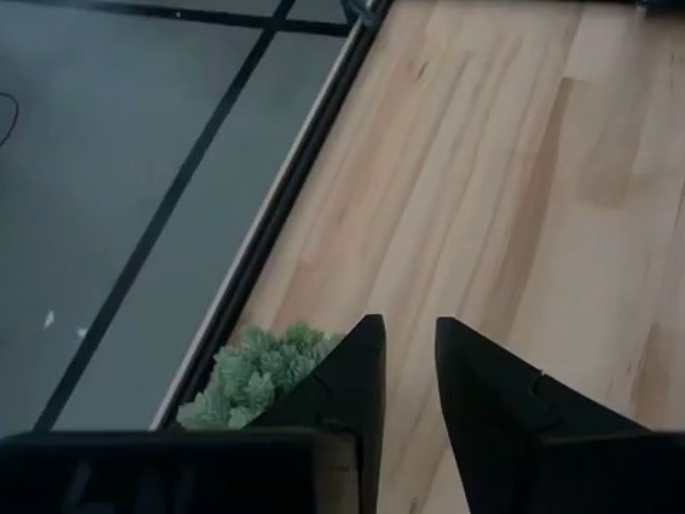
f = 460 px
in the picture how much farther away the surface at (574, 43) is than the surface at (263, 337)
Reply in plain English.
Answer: It's 0.176 meters farther away.
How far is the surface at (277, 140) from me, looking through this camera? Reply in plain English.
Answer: The depth is 1.776 meters.
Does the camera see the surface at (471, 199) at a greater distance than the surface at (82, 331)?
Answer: no
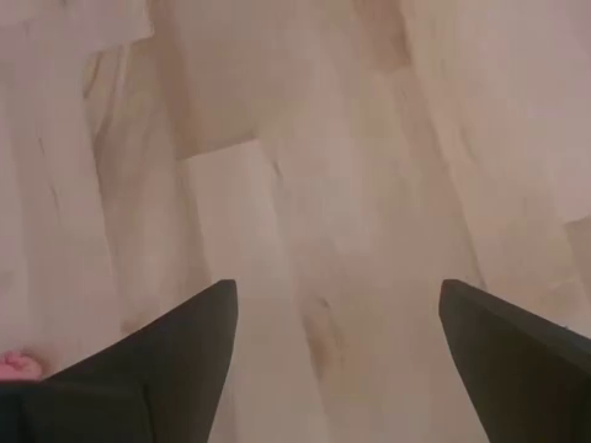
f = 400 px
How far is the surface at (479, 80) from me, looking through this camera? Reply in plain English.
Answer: The depth is 0.214 meters.
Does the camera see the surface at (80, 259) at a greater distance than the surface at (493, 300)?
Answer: yes
